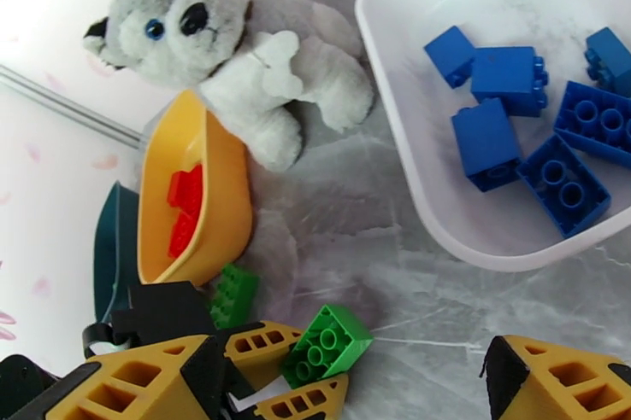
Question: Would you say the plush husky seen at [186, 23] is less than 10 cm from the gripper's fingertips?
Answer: No

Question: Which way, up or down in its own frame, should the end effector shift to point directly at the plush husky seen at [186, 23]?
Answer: Up

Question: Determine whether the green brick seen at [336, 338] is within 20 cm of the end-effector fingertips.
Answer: Yes

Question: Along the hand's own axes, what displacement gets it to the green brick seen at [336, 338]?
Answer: Left: 1.1 cm, down: 8.6 cm and forward: 7.3 cm

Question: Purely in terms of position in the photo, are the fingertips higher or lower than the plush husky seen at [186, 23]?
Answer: Lower

